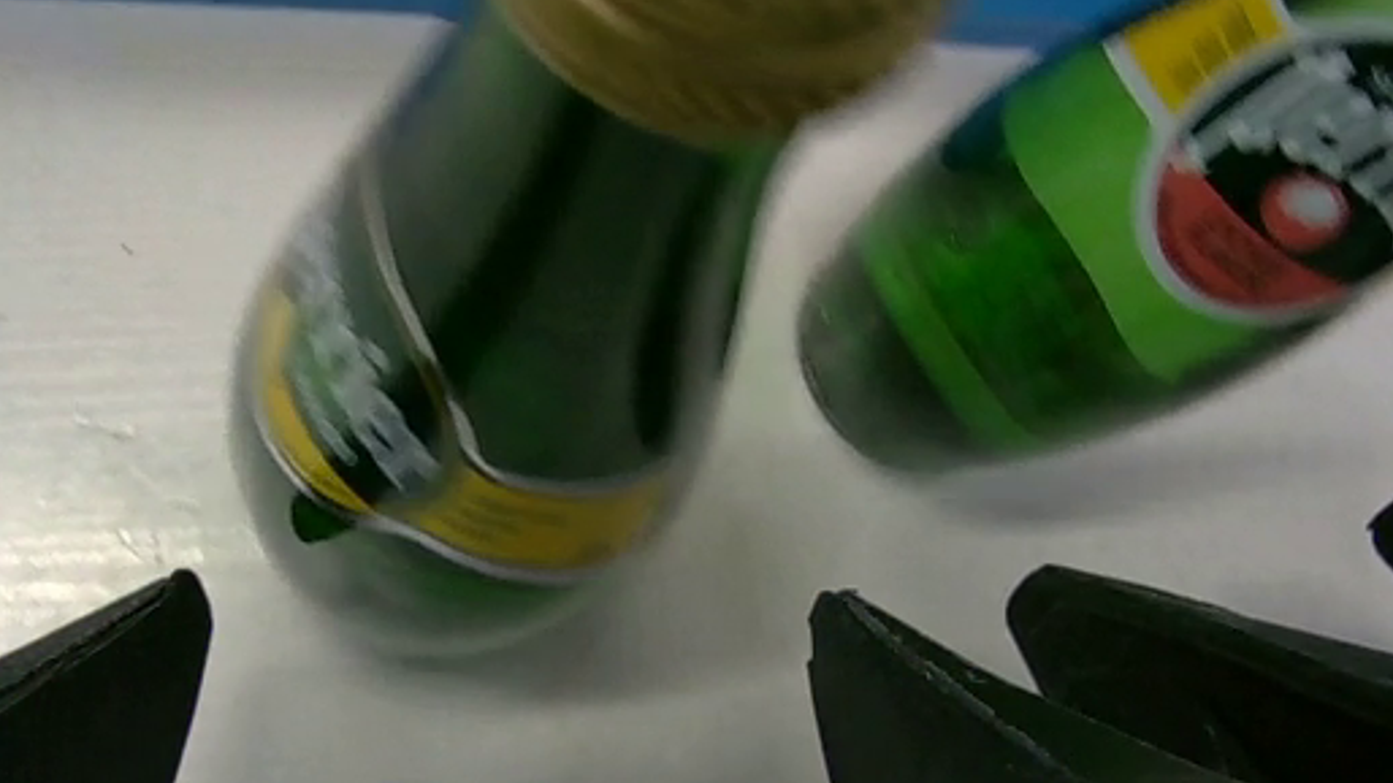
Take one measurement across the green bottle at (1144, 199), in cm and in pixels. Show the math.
Real size ≈ 5.9 cm
Endpoints: (1068, 46), (1234, 378)
Apparent size = √((1234 - 1068)² + (378 - 46)²) = 371 px
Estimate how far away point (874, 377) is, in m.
0.22
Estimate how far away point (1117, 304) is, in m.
0.16
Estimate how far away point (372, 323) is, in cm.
9.8
